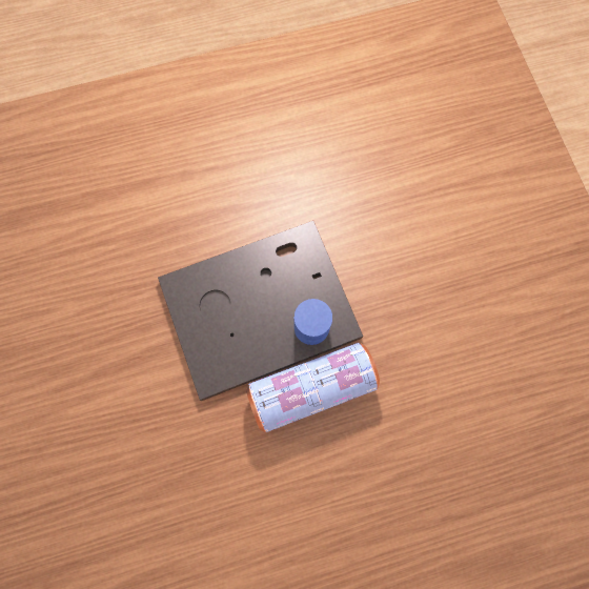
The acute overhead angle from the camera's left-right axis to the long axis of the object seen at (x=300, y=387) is 21 degrees.
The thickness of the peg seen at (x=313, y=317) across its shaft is 3.9cm.
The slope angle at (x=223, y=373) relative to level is 0 degrees.
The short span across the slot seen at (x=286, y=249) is 1.3cm.
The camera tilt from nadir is 15 degrees.
